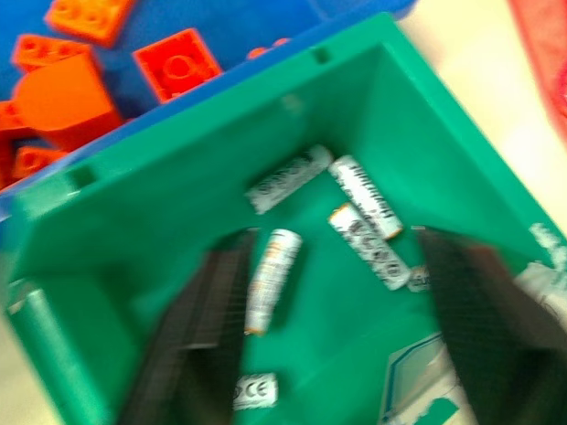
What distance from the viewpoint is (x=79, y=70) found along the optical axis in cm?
15.8

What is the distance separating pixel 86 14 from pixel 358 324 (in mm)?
215

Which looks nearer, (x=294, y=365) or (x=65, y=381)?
(x=65, y=381)

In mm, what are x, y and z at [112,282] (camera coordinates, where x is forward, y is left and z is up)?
(160, 76, -31)

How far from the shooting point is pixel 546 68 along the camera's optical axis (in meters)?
0.217

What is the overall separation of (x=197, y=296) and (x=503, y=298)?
2.27 inches

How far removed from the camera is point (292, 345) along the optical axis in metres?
0.178

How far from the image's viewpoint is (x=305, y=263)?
191 millimetres

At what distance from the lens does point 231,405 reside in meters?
0.070

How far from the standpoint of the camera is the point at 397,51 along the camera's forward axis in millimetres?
130

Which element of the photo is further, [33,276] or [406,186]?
[406,186]

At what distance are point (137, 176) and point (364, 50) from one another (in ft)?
0.295

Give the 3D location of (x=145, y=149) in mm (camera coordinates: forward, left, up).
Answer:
(108, 41, 19)

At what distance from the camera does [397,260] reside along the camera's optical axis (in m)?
0.183

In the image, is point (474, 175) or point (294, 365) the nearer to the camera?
point (474, 175)

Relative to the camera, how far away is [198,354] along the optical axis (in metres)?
0.061

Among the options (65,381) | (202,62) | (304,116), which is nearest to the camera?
(65,381)

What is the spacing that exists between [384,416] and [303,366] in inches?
2.34

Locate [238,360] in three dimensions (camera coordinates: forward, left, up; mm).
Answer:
(70, 9, -29)

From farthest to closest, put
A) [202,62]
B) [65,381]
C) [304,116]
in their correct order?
[202,62] → [304,116] → [65,381]

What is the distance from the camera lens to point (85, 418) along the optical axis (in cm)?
11.2

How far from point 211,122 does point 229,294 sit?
0.064 m

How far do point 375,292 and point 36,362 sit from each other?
15.0cm
